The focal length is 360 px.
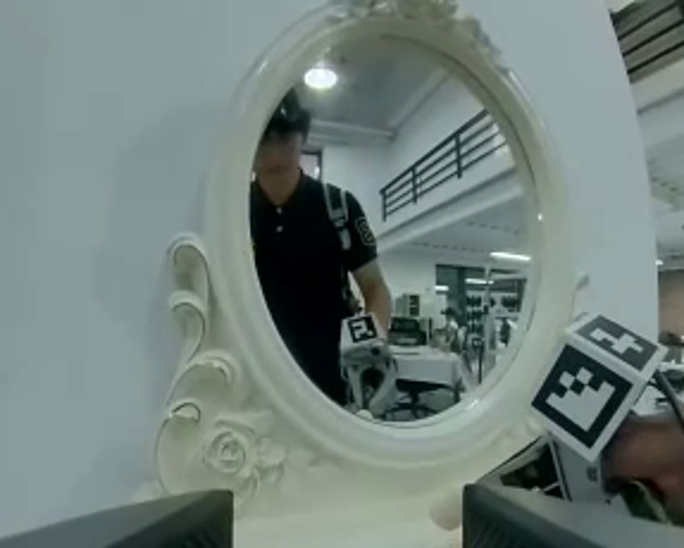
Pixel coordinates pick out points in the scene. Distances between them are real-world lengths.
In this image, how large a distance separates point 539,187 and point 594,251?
25.5cm

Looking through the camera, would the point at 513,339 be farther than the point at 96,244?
Yes

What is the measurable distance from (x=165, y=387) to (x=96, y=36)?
48.7cm

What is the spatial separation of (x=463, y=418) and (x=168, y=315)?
1.316 ft

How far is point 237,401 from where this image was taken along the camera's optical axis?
37.4 centimetres

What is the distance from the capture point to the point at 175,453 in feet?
1.11

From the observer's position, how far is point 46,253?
1.173 feet

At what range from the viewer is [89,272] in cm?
36.8

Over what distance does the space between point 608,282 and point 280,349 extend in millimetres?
746

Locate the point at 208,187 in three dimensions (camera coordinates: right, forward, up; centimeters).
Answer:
(-15.3, 40.1, 10.2)

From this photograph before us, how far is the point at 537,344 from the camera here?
0.52 m

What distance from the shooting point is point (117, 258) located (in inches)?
14.85

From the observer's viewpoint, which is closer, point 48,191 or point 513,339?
point 48,191

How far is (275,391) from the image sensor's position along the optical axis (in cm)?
37.8

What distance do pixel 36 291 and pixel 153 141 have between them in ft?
0.74

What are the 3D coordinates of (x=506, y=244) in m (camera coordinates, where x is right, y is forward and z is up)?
(0.283, 0.589, 0.056)

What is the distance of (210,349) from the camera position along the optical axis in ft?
1.23

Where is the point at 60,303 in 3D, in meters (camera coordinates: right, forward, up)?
(-0.323, 0.354, -0.026)

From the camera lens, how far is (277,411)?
0.38m

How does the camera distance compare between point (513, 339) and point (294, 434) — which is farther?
point (513, 339)

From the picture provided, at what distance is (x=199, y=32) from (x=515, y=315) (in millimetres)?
647
